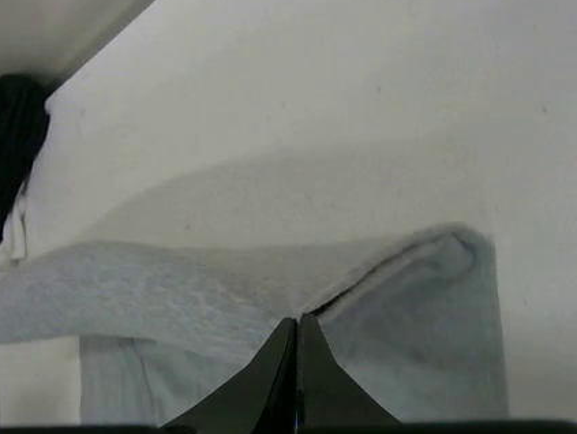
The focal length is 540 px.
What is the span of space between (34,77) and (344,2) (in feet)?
1.502

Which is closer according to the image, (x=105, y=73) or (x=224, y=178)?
(x=224, y=178)

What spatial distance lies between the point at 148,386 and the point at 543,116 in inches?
14.09

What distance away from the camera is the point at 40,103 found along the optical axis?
62.4 centimetres

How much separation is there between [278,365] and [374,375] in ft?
0.593

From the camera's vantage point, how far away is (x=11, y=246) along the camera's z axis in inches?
25.91

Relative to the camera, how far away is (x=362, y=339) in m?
0.274

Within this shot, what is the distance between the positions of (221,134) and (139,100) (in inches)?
4.91

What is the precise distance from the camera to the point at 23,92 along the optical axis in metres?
0.618

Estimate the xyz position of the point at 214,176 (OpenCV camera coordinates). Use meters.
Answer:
(-0.053, -0.029, 0.399)

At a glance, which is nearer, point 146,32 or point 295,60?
point 295,60

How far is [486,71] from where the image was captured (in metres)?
0.256

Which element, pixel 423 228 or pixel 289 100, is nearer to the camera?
pixel 423 228

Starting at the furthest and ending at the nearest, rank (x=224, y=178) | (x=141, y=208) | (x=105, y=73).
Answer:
1. (x=105, y=73)
2. (x=141, y=208)
3. (x=224, y=178)

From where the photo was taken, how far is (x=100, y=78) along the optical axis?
21.17 inches

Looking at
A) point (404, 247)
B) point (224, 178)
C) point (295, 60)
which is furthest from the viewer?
point (224, 178)

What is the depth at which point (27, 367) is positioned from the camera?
25.24 inches

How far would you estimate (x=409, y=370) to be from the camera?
0.263 meters

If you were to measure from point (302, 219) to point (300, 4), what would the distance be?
136mm

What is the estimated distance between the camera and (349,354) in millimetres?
277

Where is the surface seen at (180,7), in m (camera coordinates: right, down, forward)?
(-0.085, -0.166, 0.445)

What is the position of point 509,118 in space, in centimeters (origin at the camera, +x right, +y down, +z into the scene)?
(10.2, -4.6, 24.6)

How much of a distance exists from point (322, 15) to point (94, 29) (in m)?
0.315
